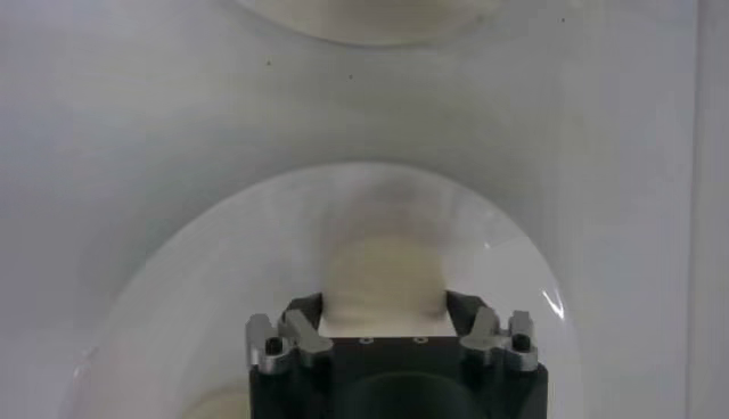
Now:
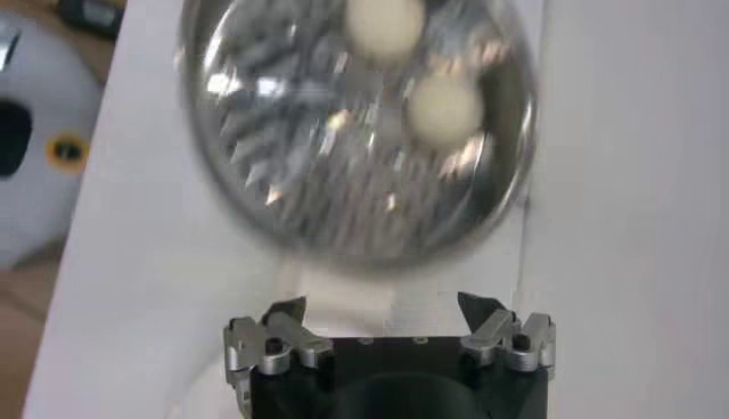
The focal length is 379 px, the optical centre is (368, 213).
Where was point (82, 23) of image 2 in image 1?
out of view
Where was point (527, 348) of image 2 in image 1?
on the gripper
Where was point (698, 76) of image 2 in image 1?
out of view
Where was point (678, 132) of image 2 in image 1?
out of view
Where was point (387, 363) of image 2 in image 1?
on the gripper
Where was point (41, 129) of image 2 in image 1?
out of view
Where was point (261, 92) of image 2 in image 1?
out of view
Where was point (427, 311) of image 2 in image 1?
[559, 161]
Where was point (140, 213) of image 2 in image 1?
out of view
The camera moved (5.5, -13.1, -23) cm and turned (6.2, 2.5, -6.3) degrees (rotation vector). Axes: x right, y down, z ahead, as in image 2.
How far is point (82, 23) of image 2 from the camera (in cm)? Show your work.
Match in image 1: out of view, so can't triangulate
Depth by eye ≈ 107.2 cm
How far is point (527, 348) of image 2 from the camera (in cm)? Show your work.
Match in image 1: it moves with the camera, so can't triangulate
Depth by eye ≈ 15.0 cm
